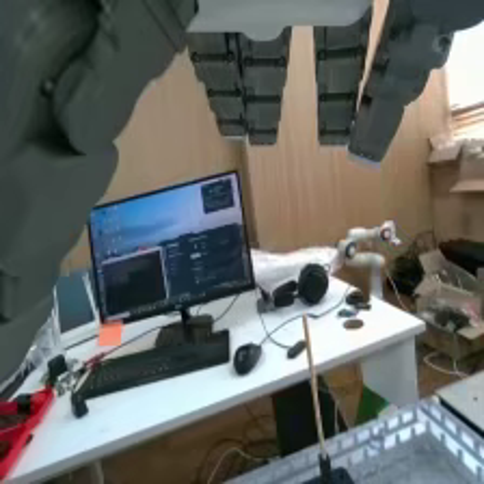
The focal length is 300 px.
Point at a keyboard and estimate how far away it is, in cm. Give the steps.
Position in the image: (158, 364)
Edge pixels: (83, 383), (227, 345)
Apparent size = √((227 - 83)² + (383 - 345)²) = 149 px
True size ≈ 43.1 cm
Distance from the camera = focal length × true size / apparent size = 300 × 43.1 / 149 = 86.8 cm
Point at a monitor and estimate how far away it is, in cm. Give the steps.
Position in the image: (180, 247)
Edge pixels: (94, 263), (248, 241)
Apparent size = √((248 - 94)² + (263 - 241)²) = 156 px
True size ≈ 53.8 cm
Distance from the camera = focal length × true size / apparent size = 300 × 53.8 / 156 = 103.5 cm
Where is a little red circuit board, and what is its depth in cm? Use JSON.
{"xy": [18, 418], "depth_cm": 77.8}
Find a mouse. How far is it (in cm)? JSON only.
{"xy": [245, 359], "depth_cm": 77.2}
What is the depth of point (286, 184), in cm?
273.9
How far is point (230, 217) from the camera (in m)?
1.05
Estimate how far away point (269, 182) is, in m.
2.70
